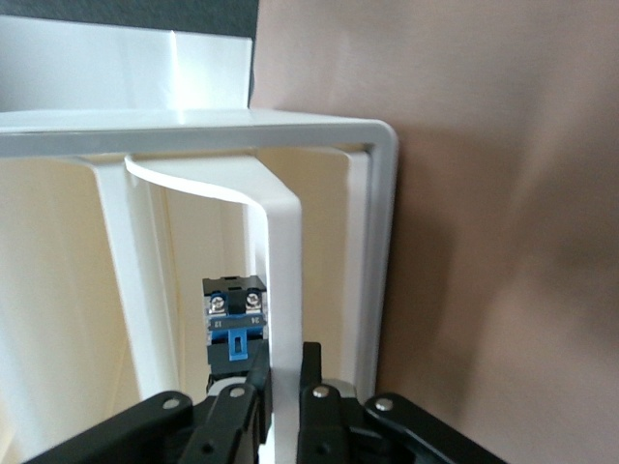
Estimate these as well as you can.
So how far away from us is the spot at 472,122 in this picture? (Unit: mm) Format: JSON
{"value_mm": 173}
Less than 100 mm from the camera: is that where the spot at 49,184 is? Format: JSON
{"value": false}
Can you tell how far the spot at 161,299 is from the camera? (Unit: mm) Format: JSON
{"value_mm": 223}
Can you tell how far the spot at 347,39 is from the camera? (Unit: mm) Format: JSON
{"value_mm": 287}
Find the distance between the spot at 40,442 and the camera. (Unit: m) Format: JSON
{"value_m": 0.244}
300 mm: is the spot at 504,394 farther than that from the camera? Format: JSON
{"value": false}
